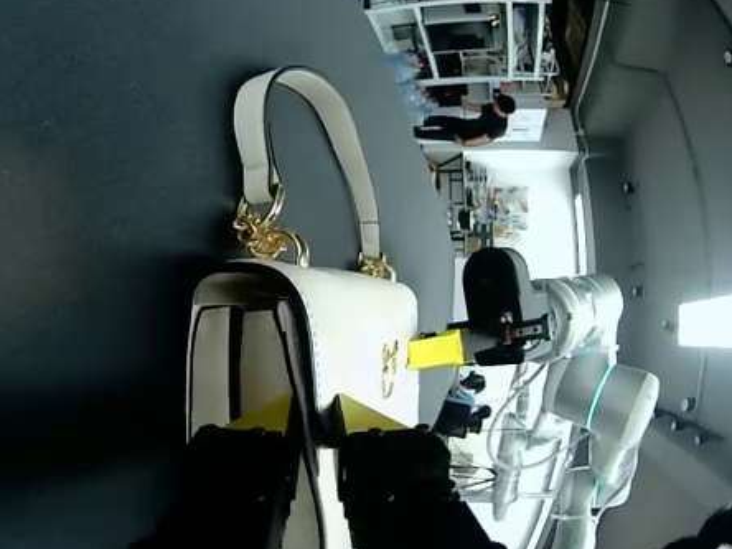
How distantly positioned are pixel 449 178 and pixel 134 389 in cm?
585.3

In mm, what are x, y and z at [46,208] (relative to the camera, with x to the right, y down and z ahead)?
(-80, -17, 60)

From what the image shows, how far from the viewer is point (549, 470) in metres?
4.134

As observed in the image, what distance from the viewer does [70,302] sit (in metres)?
0.068

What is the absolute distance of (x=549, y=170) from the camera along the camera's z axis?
5373 mm

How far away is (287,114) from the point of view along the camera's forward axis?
0.175m

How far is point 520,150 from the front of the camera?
4.953 m

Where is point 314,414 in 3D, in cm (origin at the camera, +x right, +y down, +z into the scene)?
(-1.5, 4.3, 10.0)

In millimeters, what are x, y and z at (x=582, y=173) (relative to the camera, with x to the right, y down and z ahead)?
(3785, -1679, 4984)

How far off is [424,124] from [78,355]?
440.1cm

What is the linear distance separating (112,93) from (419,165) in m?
0.583

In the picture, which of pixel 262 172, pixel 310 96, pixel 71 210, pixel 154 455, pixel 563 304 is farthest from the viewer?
pixel 563 304

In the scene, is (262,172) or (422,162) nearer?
(262,172)

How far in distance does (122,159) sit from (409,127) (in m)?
0.506

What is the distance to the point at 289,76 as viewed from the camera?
0.154 meters

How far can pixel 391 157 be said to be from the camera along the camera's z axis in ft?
1.319

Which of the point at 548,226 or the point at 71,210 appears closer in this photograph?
the point at 71,210

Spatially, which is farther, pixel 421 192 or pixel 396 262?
pixel 421 192

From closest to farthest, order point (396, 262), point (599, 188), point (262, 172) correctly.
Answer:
point (262, 172), point (396, 262), point (599, 188)

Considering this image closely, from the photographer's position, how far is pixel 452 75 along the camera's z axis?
3.663 meters

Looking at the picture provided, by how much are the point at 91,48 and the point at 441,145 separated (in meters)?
5.622

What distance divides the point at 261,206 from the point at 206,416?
8.6 centimetres

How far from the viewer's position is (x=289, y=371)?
10.1cm
